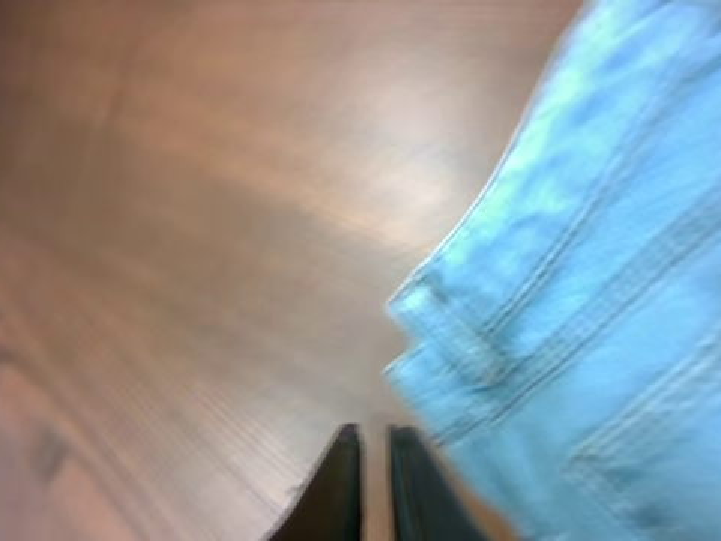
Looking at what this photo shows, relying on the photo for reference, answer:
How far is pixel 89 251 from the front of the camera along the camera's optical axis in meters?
0.377

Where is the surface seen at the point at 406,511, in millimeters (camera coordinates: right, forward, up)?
(6, 63, -31)

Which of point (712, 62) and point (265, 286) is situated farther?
point (265, 286)

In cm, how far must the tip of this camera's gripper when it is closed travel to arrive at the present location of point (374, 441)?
14.9

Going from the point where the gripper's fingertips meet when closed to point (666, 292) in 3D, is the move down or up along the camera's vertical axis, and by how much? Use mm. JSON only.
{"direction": "up", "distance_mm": 27}

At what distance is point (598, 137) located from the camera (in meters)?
0.185

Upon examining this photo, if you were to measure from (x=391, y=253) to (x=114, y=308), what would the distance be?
22.1 cm

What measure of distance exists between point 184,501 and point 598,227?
27.6 centimetres

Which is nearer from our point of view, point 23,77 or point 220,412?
point 220,412

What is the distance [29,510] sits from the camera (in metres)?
0.380

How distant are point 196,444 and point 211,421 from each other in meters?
0.018

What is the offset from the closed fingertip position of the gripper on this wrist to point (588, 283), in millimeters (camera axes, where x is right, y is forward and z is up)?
(81, 85, 30)

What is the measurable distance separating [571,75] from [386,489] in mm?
201

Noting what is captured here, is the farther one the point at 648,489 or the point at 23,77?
the point at 23,77

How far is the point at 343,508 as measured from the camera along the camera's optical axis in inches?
2.44

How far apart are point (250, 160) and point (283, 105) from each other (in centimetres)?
3.8

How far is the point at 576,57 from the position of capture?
19.7 centimetres

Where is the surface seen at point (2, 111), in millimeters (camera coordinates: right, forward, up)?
(-342, 480, 152)

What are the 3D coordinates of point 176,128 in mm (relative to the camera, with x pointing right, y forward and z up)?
(-126, 340, 98)

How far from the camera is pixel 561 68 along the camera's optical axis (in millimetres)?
202

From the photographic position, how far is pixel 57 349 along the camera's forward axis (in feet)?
1.260

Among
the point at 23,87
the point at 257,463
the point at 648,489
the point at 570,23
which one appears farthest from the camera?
the point at 23,87

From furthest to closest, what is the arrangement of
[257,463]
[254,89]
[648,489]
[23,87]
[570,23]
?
[23,87] > [254,89] > [257,463] > [570,23] > [648,489]

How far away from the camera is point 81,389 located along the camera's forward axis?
1.187ft

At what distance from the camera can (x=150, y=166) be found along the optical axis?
0.350 m

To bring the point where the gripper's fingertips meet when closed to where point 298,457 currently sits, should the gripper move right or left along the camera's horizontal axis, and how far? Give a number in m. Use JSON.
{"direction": "left", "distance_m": 0.037}

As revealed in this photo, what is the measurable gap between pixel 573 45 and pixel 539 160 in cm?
5.2
